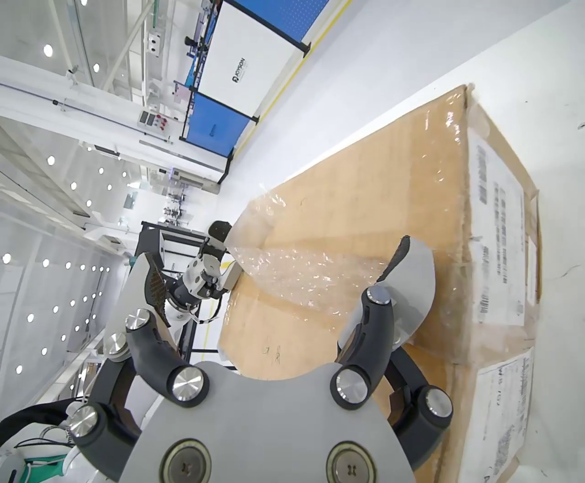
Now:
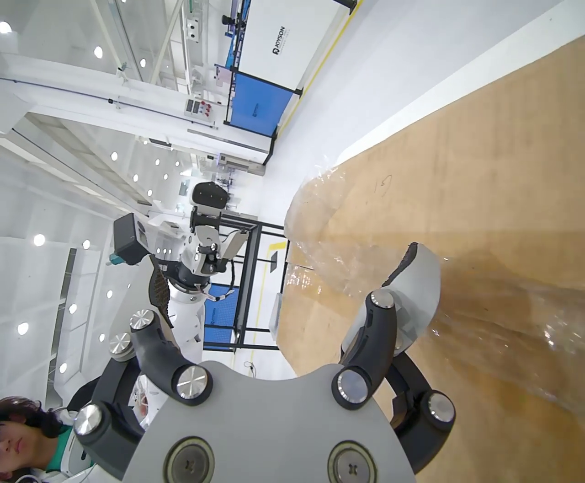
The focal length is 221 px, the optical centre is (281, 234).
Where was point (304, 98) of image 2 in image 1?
[260, 125]
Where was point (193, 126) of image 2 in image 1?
[146, 138]
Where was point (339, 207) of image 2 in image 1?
[272, 221]
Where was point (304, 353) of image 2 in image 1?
[241, 345]
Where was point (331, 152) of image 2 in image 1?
[285, 176]
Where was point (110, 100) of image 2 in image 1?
[55, 102]
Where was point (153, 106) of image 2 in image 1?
[102, 113]
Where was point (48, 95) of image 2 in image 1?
out of view
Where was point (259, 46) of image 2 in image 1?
[220, 72]
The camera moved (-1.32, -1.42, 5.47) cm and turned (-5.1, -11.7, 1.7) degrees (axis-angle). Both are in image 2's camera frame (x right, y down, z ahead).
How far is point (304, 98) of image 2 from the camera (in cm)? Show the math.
In image 1: (260, 125)
Lens distortion: small
Without the rotation = (260, 125) rotated by (5.1, 11.7, -1.7) degrees = (302, 99)
Disparity in x = 302 - 304 = -2 px, too small to triangulate
Depth by eye: about 328.3 cm
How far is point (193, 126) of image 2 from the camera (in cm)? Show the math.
In image 1: (146, 138)
Lens distortion: small
Without the rotation = (146, 138) rotated by (5.1, 11.7, -1.7) degrees = (195, 128)
Disparity in x = 195 - 193 = 2 px, too small to triangulate
Depth by eye: about 380.8 cm
